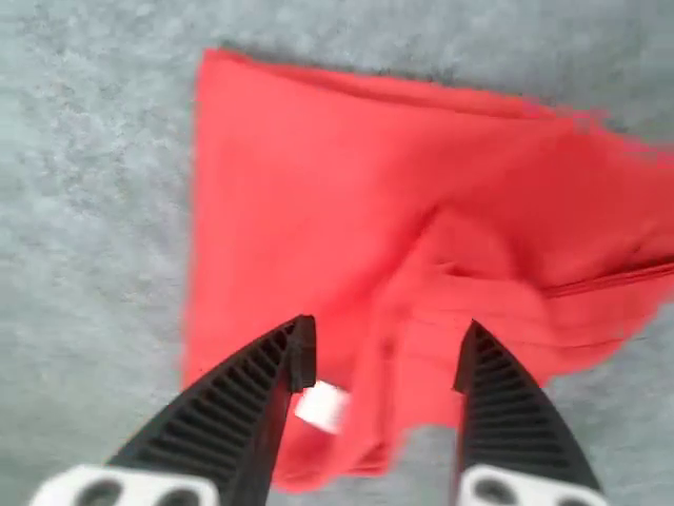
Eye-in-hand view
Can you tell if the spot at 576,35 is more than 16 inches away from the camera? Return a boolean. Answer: false
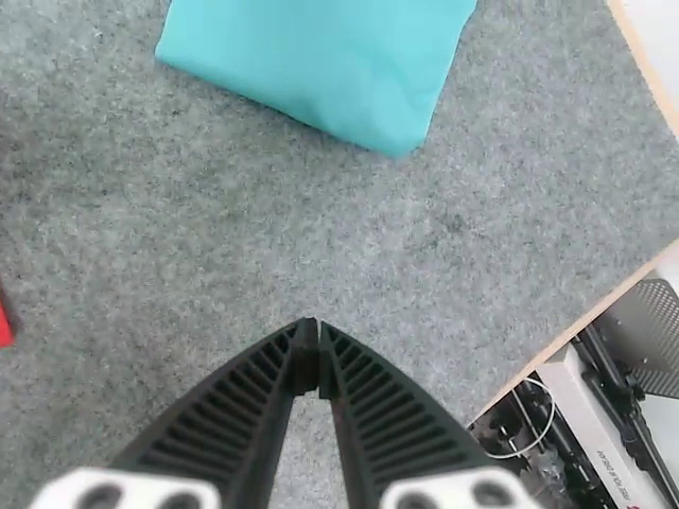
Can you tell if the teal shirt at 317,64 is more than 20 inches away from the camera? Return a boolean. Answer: false
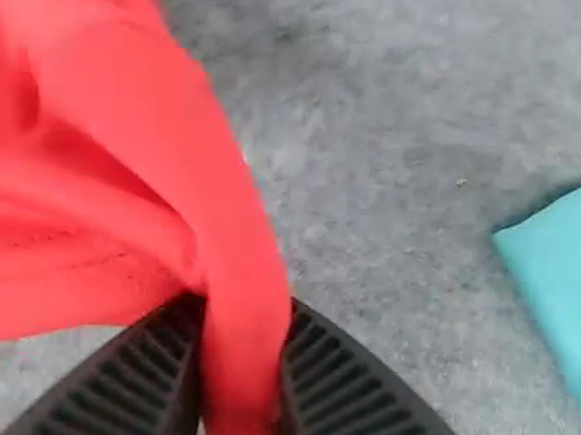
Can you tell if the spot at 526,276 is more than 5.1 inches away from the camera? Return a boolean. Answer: true
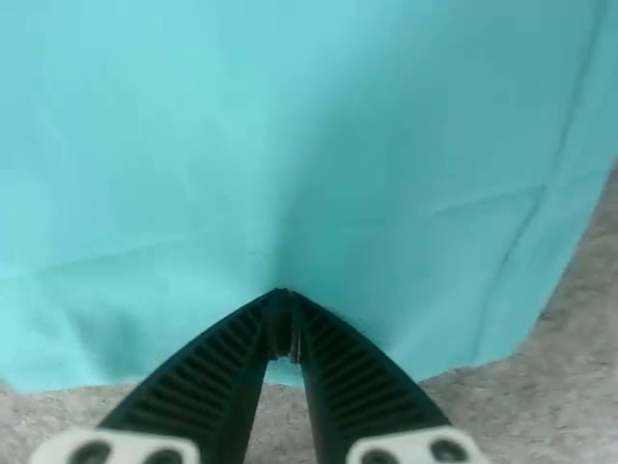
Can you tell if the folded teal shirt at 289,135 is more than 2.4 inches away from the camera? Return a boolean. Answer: true
